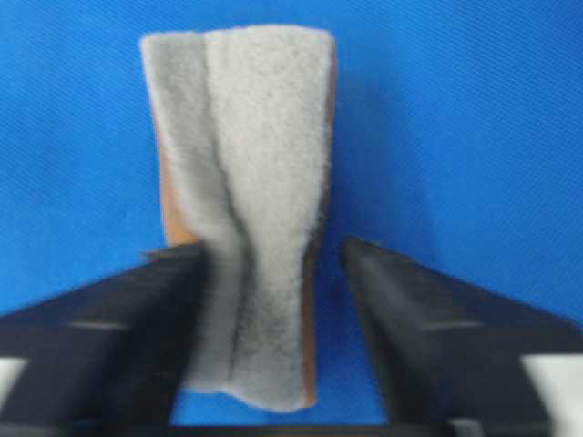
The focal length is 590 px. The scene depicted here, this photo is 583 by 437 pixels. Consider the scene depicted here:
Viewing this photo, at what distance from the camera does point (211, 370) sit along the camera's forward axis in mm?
162

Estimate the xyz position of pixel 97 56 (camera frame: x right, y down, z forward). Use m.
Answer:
(-0.057, -0.051, 0.177)

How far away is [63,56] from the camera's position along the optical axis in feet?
0.581

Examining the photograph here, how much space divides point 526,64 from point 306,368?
0.110 metres

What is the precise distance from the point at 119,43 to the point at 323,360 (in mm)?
111

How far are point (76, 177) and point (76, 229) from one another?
0.051ft

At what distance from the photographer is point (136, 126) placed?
0.571 ft

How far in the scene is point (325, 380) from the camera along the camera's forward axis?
0.548ft

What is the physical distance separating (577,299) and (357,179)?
7.1 cm

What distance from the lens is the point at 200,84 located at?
0.522 ft

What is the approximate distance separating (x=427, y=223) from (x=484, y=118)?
36 mm

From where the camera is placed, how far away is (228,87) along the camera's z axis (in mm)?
158

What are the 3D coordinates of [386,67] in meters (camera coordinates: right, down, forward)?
(0.029, -0.047, 0.176)

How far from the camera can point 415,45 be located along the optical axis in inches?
6.97

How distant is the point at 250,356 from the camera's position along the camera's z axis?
16.1 cm

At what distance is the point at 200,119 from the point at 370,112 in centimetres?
5.0

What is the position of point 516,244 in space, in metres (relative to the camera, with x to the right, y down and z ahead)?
(0.065, 0.005, 0.169)

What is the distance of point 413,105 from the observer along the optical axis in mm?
175
